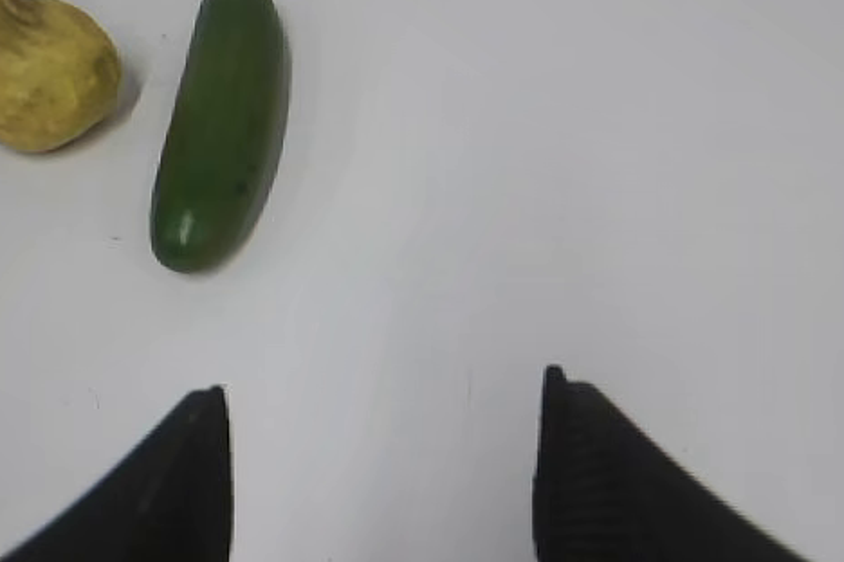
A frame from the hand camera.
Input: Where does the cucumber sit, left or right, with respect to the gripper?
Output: left
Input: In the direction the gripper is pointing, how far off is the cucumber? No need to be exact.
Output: 30 cm
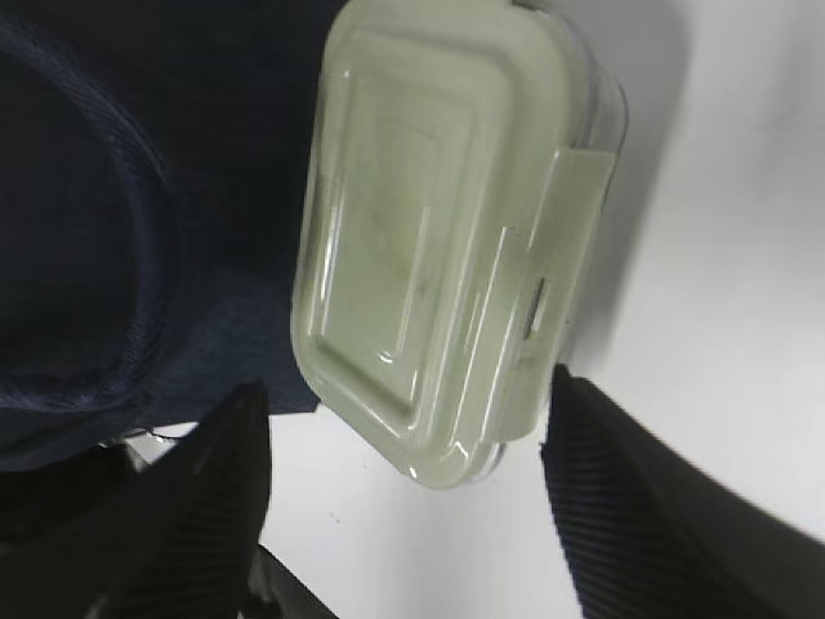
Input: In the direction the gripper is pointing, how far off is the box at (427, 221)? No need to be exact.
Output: 7 cm
